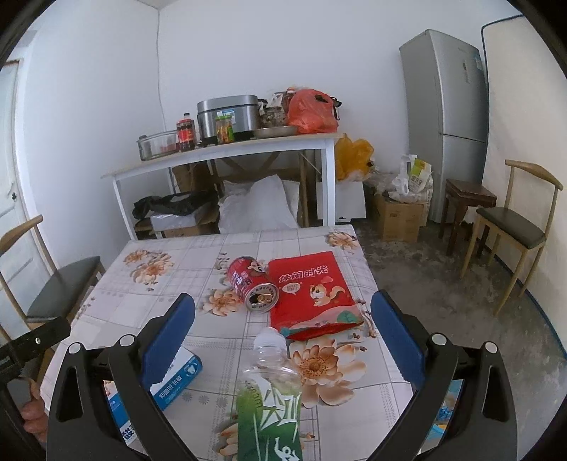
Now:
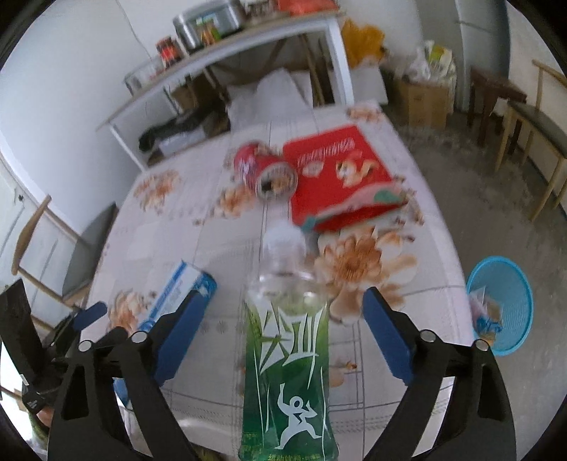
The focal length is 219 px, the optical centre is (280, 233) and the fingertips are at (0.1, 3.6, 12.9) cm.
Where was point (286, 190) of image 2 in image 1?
[268, 303]
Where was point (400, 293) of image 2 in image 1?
[350, 387]
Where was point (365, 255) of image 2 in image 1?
[326, 360]
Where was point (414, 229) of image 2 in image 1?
[366, 342]
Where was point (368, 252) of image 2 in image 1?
[328, 357]
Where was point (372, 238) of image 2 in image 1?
[332, 347]
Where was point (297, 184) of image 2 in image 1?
[277, 299]
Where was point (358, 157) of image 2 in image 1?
[330, 282]
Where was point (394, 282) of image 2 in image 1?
[346, 379]
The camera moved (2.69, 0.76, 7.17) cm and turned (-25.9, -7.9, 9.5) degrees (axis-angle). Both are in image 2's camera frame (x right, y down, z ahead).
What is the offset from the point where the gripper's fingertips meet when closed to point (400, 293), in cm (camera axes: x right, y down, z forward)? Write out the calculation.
Same point in image 1: (350, 387)
Lens distortion: too large to triangulate
Depth ≈ 17.2 cm
Right of the camera ≈ 10.8 cm
Down from the camera ≈ 5.5 cm
Offset = (right, down, depth) − fingertips = (10.8, 5.5, 17.2) − (0.1, 3.6, 12.9) = (10.7, 1.9, 4.3) cm
If I closed now, would that point be between the fingertips? no
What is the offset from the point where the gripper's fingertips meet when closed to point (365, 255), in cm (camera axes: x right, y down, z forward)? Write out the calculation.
Same point in image 1: (326, 360)
Lens distortion: too large to triangulate
Depth ≈ 20.6 cm
Right of the camera ≈ 8.5 cm
Down from the camera ≈ 2.2 cm
Offset = (right, down, depth) − fingertips = (8.5, 2.2, 20.6) − (0.1, 3.6, 12.9) = (8.4, -1.4, 7.7) cm
If I closed now, would that point be between the fingertips? no
